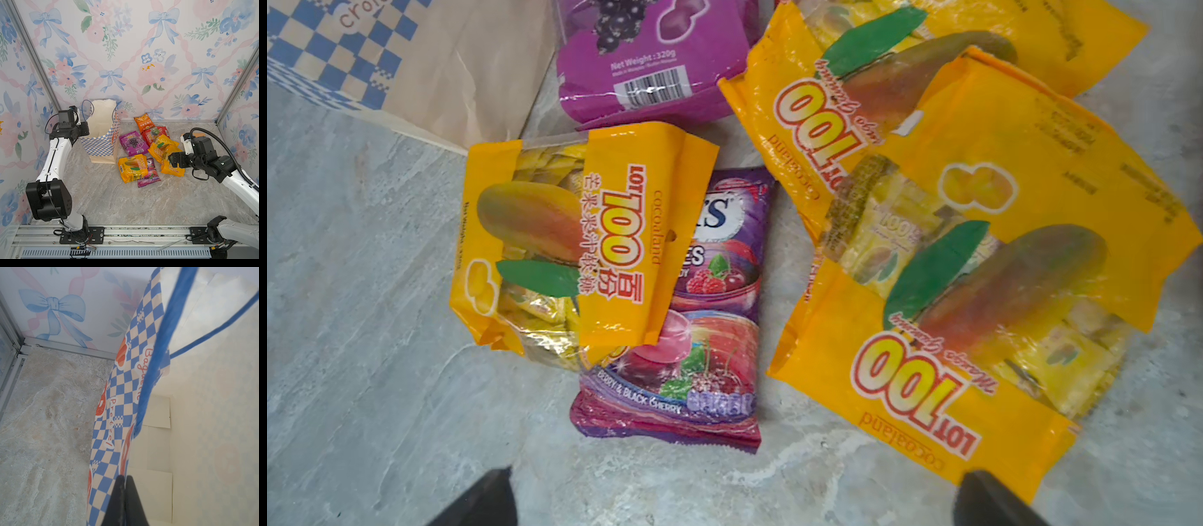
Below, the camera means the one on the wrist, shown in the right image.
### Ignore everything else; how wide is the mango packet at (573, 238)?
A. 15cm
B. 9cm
A. 15cm

